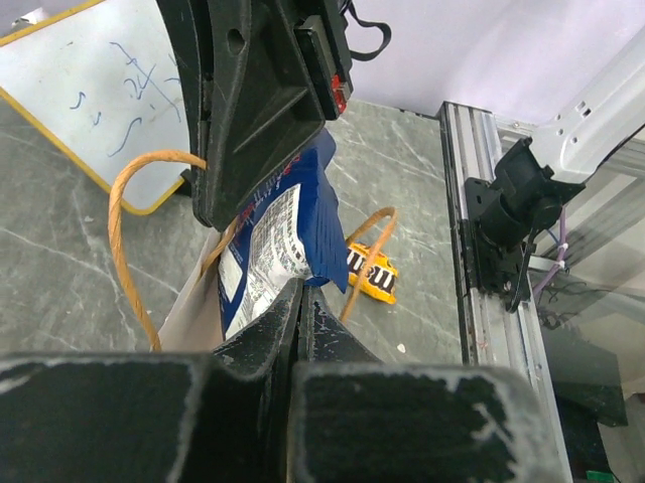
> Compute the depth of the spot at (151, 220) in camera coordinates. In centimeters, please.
~46.6 cm
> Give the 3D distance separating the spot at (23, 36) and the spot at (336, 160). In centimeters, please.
~38.2 cm
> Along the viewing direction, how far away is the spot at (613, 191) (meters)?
~0.917 m
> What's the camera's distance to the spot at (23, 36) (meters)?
~0.392 m
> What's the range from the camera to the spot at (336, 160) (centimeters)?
~58.3 cm
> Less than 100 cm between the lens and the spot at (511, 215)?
Yes
